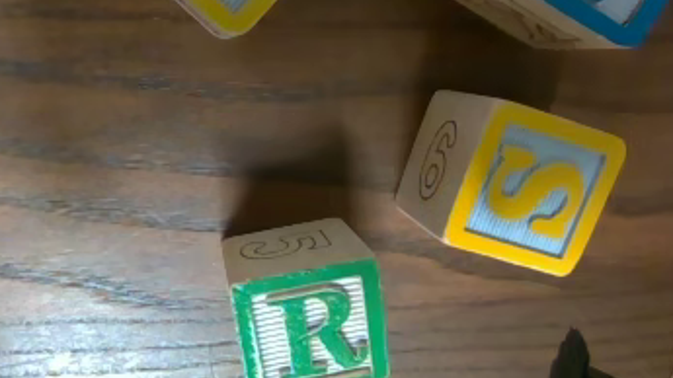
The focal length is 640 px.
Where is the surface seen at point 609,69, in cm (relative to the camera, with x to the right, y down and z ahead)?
(6.4, -2.8, 16.5)

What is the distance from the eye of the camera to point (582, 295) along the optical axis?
0.18 m

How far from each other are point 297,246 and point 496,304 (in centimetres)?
6.2

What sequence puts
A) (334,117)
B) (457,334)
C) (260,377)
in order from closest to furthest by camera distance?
1. (260,377)
2. (334,117)
3. (457,334)

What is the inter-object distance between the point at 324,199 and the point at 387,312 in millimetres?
35

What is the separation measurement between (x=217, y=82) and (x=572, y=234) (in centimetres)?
8.1

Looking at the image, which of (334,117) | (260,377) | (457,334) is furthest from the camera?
(457,334)

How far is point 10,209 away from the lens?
136 mm

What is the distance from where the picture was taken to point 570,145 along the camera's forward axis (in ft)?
0.43

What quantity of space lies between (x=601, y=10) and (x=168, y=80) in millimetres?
87

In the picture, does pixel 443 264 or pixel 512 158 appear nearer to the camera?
pixel 512 158

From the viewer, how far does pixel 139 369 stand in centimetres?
15.2

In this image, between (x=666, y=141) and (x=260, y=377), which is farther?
(x=666, y=141)

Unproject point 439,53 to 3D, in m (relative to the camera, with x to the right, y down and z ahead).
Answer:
(0.023, -0.031, 0.154)

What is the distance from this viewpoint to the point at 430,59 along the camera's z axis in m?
0.15

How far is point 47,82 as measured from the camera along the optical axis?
0.13 meters

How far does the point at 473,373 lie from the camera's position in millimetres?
175

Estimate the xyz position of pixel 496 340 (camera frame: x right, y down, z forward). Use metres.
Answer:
(0.041, 0.040, 0.174)

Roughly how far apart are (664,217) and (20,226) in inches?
6.34

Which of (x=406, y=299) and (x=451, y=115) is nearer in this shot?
(x=451, y=115)

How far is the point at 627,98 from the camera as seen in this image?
16.8 cm

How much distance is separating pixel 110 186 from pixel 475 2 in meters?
0.09

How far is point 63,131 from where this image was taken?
136 mm
